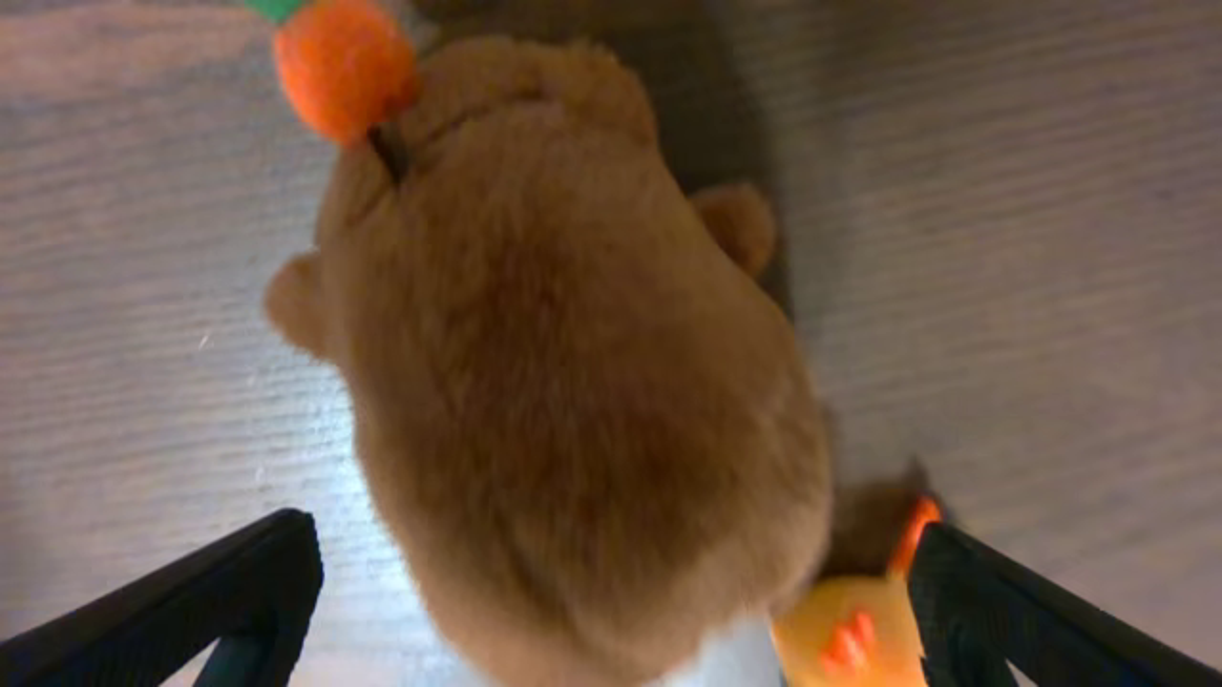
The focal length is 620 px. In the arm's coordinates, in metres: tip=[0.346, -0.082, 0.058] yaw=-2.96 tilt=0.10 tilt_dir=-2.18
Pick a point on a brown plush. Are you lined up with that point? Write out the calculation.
Brown plush: at (499, 315)
Going straight down, the gripper lands at: (604, 568)
Error right in the picture ≈ -0.015 m
Error up in the picture ≈ 0.038 m
Picture right, in the arm's axes = (cos(yaw), sin(yaw)) = (cos(-2.96), sin(-2.96)) = (-0.984, -0.181)
Picture up, in the arm's axes = (-sin(yaw), cos(yaw)) = (0.181, -0.984)
Move = error right × picture right + error up × picture up = -0.015 × (-0.984, -0.181) + 0.038 × (0.181, -0.984) = (0.022, -0.035) m
Goal = tip + move = (0.346, -0.082) + (0.022, -0.035) = (0.368, -0.117) m
Distance to move = √(0.022² + (-0.035)²) = 0.041 m
Lined up (within 0.02 m)? 0.041 ≥ 0.02, so no
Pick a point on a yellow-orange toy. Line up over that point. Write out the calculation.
Yellow-orange toy: at (846, 638)
Going straight down, the gripper lands at: (604, 568)
Error right in the picture ≈ 0.066 m
Error up in the picture ≈ -0.064 m
Picture right, in the arm's axes = (cos(yaw), sin(yaw)) = (cos(-2.96), sin(-2.96)) = (-0.984, -0.181)
Picture up, in the arm's axes = (-sin(yaw), cos(yaw)) = (0.181, -0.984)
Move = error right × picture right + error up × picture up = 0.066 × (-0.984, -0.181) + (-0.064) × (0.181, -0.984) = (-0.077, 0.051) m
Goal = tip + move = (0.346, -0.082) + (-0.077, 0.051) = (0.269, -0.031) m
Distance to move = √((-0.077)² + 0.051²) = 0.092 m
Lined up before moving (within 0.02 m)? 0.092 ≥ 0.02, so no
